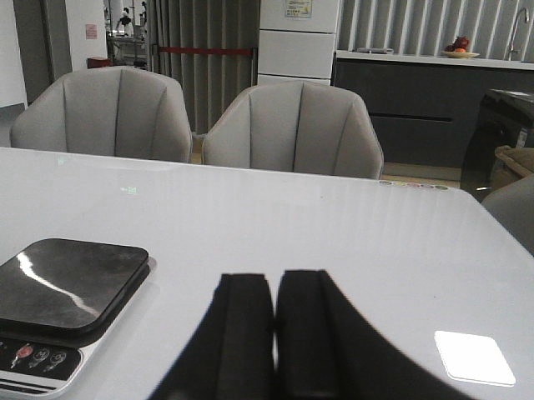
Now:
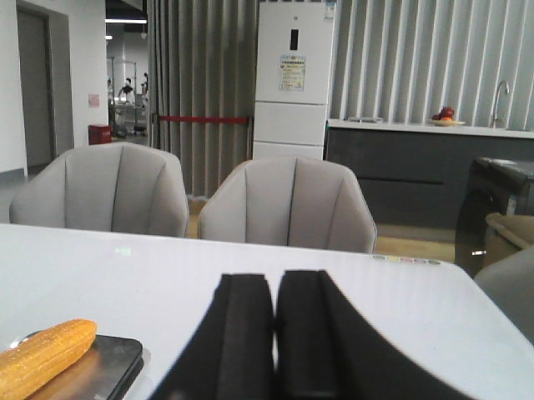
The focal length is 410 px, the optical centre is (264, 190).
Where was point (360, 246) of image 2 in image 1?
[366, 172]
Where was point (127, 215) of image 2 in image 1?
[129, 140]
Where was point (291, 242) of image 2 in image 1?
[297, 169]
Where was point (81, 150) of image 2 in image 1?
[79, 73]
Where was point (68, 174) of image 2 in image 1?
[66, 98]
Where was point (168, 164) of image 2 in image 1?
[170, 89]
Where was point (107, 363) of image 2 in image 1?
[113, 268]
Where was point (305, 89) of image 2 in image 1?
[313, 15]
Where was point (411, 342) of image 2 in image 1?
[416, 256]
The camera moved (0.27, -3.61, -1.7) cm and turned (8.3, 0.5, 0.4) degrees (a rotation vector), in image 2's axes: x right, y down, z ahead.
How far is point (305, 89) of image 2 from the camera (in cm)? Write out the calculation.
Same point in image 1: (313, 15)
Lens distortion: small
Without the rotation = (313, 15) rotated by (-8.3, -0.5, -0.4) degrees = (306, 81)
Disparity in y = 81 - 89 = -8 px, too small to triangulate
Depth ≈ 319.6 cm
